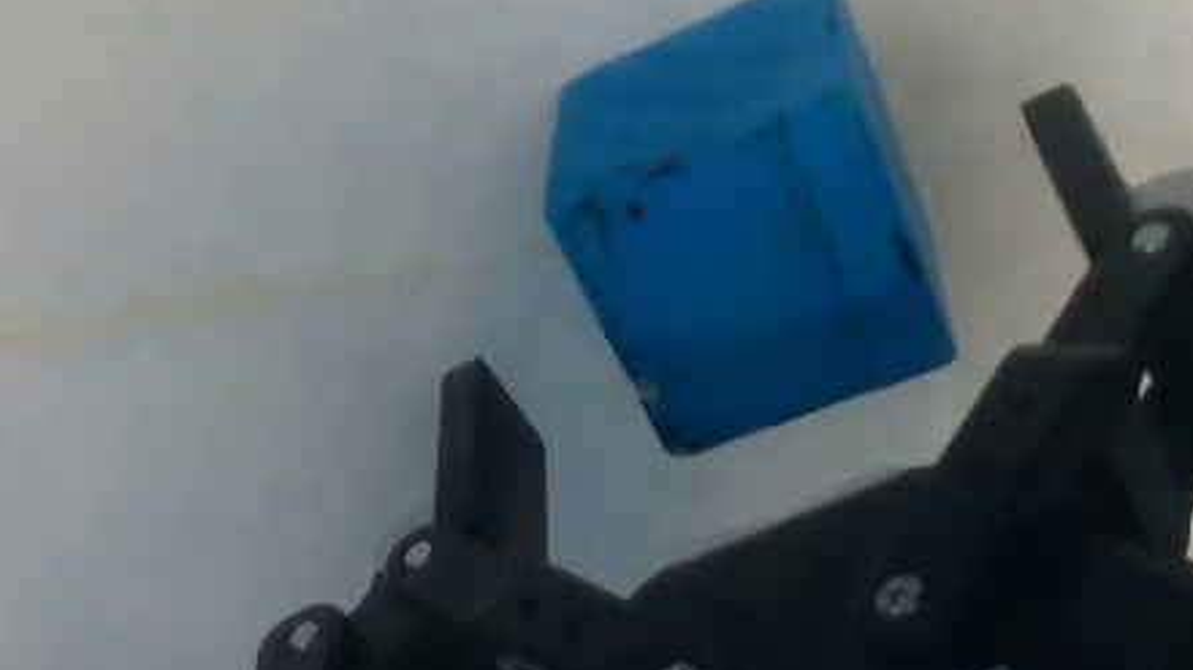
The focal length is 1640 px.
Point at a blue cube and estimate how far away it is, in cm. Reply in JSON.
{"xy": [738, 223], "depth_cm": 24.2}
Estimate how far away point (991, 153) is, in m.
0.29
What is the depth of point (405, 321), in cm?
31.4
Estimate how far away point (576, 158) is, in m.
0.25
